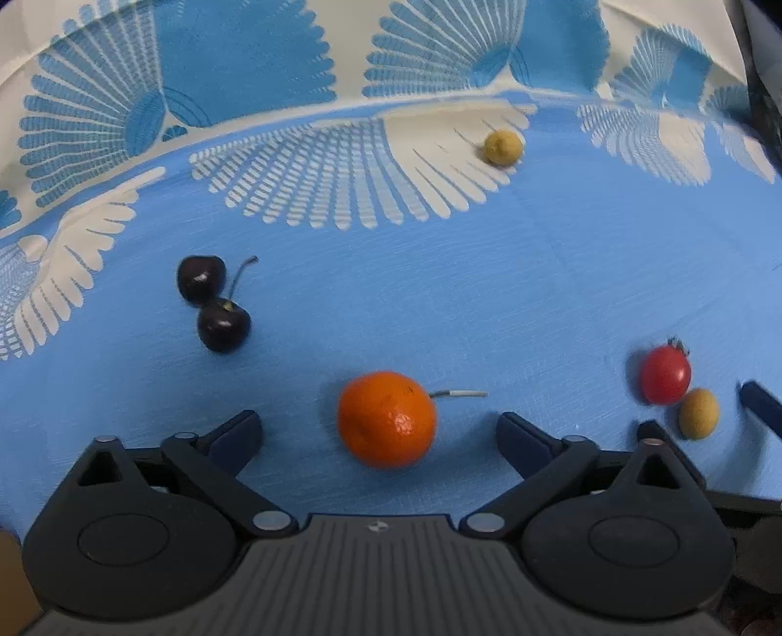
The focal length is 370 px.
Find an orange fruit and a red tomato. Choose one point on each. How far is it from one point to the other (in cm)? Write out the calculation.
Orange fruit: pixel (386, 416), depth ≈ 12.0 cm
Red tomato: pixel (666, 374), depth ≈ 13.9 cm
Difference across the image ≈ 14.0 cm
Depth difference = 13.9 − 12.0 = 1.9 cm
Distance = √(difference across the image² + depth difference²) = √(14.0² + 1.9²) = 14.1 cm
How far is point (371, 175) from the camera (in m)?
0.22
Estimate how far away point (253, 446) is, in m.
0.13
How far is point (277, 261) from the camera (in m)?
0.19
